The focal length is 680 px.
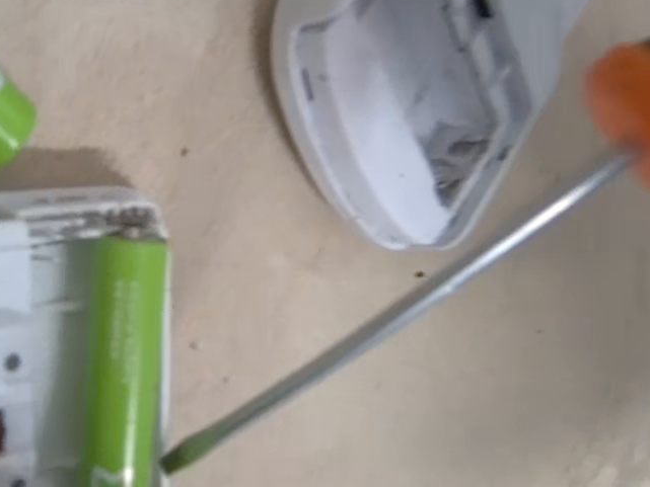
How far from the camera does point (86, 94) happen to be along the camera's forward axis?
0.309 ft

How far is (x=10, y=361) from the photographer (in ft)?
0.237

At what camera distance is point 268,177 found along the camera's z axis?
124 millimetres

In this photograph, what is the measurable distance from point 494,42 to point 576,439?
0.152m

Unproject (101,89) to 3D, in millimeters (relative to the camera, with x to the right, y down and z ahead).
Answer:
(-33, -21, 96)

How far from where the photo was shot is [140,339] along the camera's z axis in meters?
0.086

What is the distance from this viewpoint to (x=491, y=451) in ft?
0.660

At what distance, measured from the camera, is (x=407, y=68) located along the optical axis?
4.82 inches

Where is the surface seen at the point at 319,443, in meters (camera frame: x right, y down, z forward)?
(-0.002, 0.039, 0.145)

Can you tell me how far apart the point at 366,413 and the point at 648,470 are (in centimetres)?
19.3

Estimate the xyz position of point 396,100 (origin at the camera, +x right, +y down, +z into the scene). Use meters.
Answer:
(0.010, -0.022, 0.121)

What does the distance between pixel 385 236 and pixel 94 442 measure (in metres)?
0.068

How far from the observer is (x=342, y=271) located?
0.466 feet

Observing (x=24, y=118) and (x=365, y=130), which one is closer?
(x=24, y=118)

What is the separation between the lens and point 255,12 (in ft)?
0.383

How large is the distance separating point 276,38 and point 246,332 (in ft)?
0.156

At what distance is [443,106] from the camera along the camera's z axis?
13.2 centimetres

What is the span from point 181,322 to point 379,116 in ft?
0.150
